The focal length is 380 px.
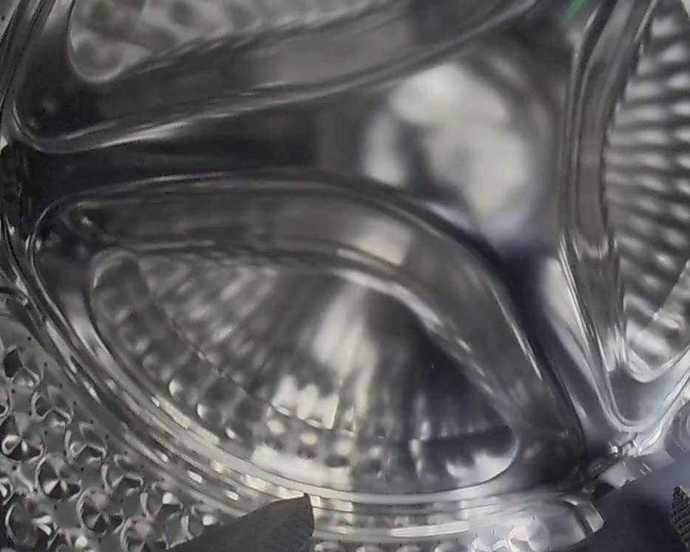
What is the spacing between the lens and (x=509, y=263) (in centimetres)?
17.8

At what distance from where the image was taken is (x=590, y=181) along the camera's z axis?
0.511ft

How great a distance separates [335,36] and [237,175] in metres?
0.074

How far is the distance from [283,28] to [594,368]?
0.247 metres

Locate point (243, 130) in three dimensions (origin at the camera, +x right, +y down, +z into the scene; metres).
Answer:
(-0.048, -0.064, 0.173)

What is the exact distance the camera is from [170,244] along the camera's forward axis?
20.1 centimetres

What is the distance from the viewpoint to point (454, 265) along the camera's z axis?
0.184 metres

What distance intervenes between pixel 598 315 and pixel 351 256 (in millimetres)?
142

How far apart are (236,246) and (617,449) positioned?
0.278 metres

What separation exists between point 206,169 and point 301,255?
0.060m

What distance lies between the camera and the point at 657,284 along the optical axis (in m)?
0.191

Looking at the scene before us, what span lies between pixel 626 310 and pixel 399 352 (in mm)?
145

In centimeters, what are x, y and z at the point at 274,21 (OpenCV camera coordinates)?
(-3.8, -11.2, 16.0)

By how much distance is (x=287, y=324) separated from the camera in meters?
0.206

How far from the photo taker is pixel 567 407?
202 millimetres

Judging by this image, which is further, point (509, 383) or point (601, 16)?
point (509, 383)

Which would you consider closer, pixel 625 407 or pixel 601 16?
pixel 601 16

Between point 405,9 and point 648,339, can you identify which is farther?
point 648,339

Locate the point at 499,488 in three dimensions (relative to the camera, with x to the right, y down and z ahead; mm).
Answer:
(95, 145, 218)

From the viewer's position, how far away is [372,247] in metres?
0.186

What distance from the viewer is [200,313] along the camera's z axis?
20.8 centimetres
